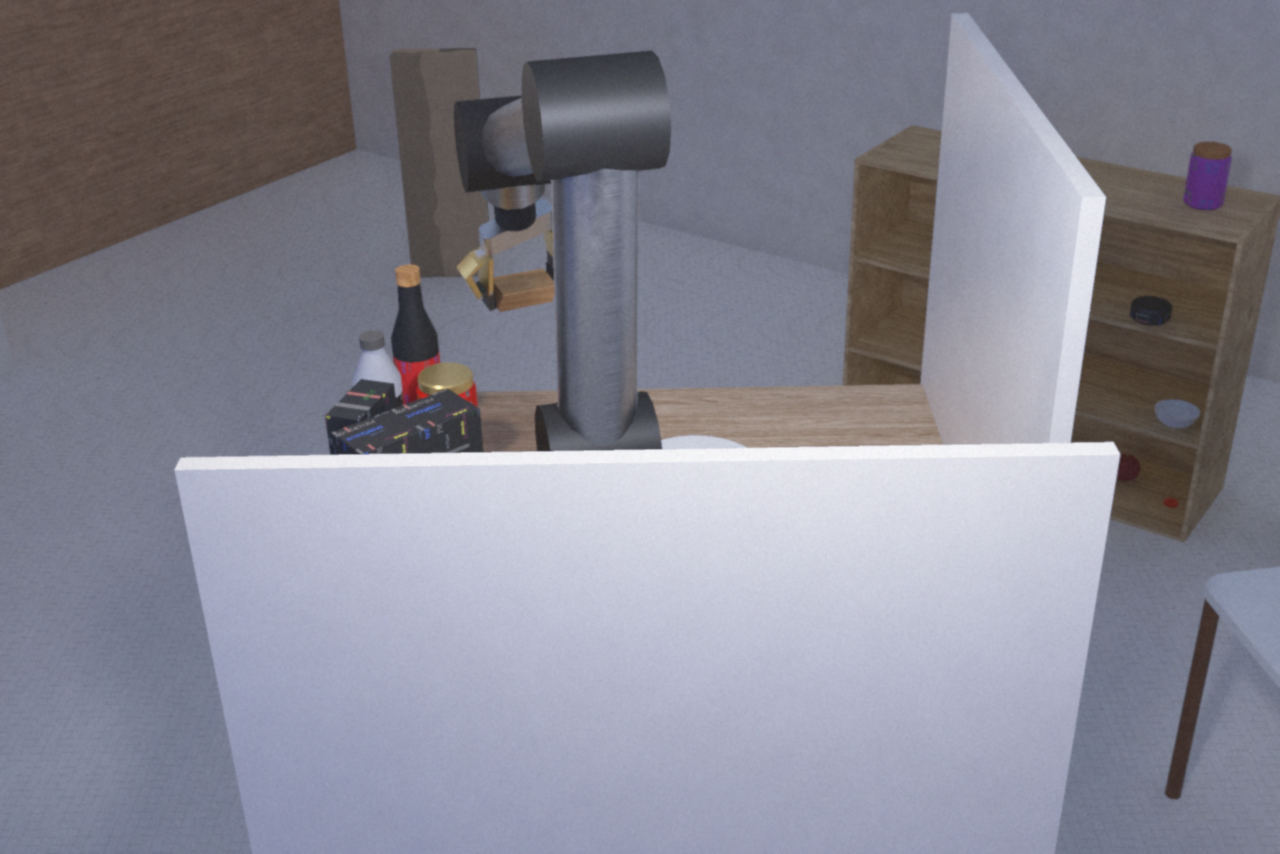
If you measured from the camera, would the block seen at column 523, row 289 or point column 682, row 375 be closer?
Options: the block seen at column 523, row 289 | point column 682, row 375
the block seen at column 523, row 289
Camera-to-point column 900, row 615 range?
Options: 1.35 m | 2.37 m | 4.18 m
1.35 m
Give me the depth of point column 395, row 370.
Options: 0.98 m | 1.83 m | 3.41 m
1.83 m
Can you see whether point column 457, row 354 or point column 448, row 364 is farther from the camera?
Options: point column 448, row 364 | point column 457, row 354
point column 457, row 354
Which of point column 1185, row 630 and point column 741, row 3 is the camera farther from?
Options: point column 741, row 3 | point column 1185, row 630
point column 741, row 3
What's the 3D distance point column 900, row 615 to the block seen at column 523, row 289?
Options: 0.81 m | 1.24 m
0.81 m
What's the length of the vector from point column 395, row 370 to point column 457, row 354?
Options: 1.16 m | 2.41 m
2.41 m
